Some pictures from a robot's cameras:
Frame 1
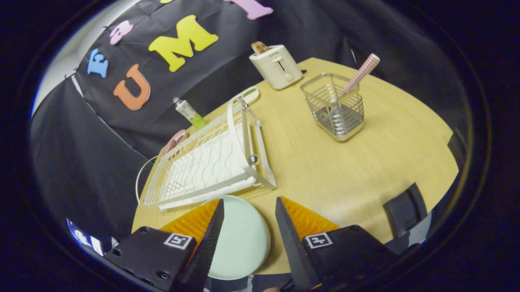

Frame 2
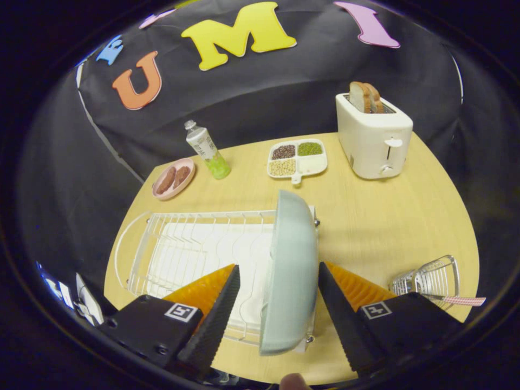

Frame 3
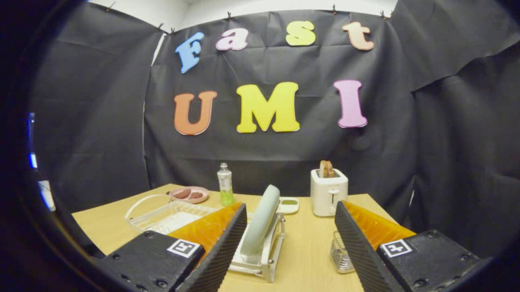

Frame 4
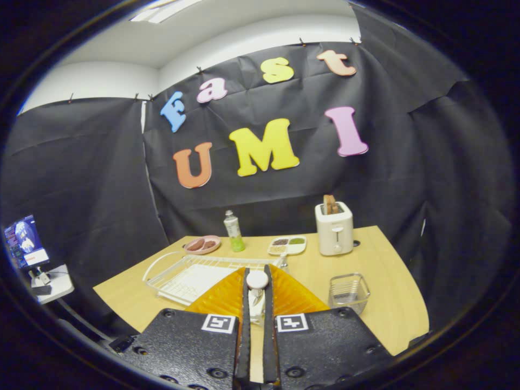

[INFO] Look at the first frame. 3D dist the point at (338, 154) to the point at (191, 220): 219 mm
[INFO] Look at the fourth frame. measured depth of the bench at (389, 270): 330 mm
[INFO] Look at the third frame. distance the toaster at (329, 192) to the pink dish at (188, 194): 651 mm
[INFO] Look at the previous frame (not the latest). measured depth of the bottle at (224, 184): 719 mm
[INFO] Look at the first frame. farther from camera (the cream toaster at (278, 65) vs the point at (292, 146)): the cream toaster at (278, 65)
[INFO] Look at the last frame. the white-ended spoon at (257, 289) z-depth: 99 mm
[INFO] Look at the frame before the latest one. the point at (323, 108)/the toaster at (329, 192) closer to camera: the toaster at (329, 192)
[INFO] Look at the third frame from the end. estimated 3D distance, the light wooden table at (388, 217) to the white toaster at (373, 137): 180 mm
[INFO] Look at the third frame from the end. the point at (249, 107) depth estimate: 518 mm
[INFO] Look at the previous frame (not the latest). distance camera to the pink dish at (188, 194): 807 mm
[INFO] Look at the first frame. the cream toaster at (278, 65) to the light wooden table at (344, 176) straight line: 421 mm
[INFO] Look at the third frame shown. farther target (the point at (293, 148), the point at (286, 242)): the point at (293, 148)
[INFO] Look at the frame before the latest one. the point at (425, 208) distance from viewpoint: 571 mm
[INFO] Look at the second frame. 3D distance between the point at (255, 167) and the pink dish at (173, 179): 327 mm
